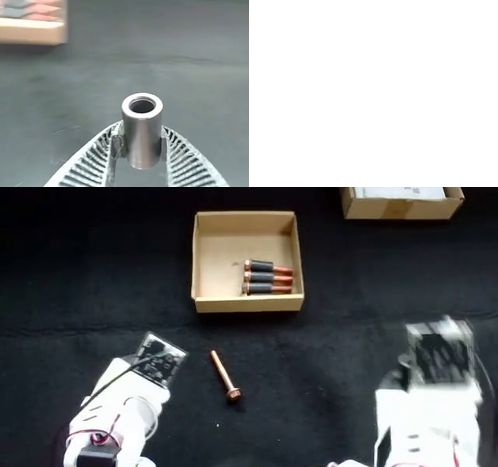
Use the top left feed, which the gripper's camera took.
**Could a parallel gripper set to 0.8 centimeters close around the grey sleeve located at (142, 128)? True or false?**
False.

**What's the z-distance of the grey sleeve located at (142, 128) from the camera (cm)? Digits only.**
11.0

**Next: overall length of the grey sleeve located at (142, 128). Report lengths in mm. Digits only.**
41

